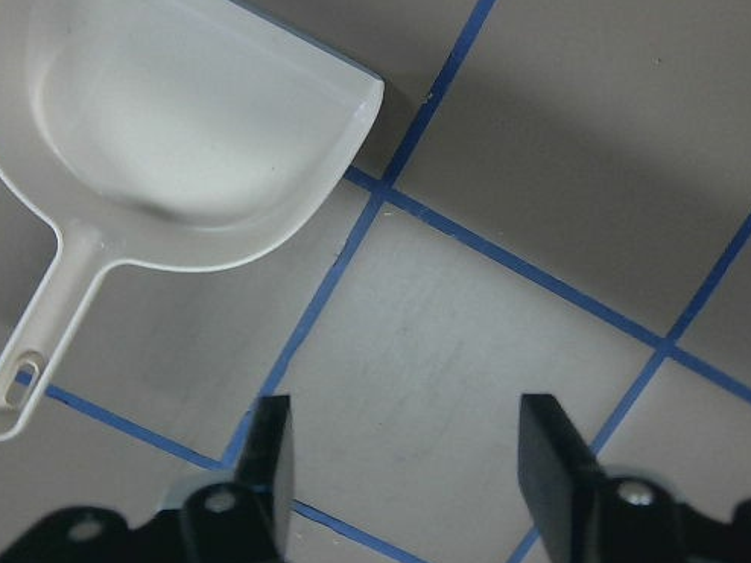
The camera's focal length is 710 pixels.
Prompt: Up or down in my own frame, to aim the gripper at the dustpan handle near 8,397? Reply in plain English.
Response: In the tool frame, the vertical direction toward the dustpan handle near 8,397 is down.

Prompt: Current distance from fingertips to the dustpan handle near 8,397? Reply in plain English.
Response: Measured from the fingertips, the dustpan handle near 8,397 is 39 centimetres away.

